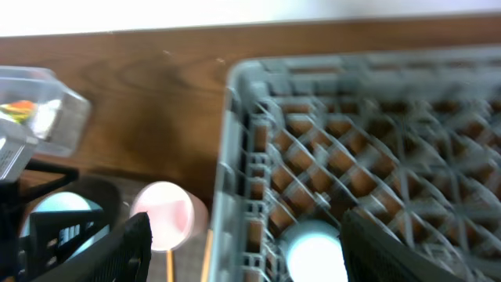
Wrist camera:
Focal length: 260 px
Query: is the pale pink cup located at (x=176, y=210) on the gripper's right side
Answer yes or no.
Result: No
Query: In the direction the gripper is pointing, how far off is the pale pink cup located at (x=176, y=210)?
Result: 190 millimetres
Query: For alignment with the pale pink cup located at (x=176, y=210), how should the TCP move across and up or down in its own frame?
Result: Left by 95 millimetres, down by 150 millimetres
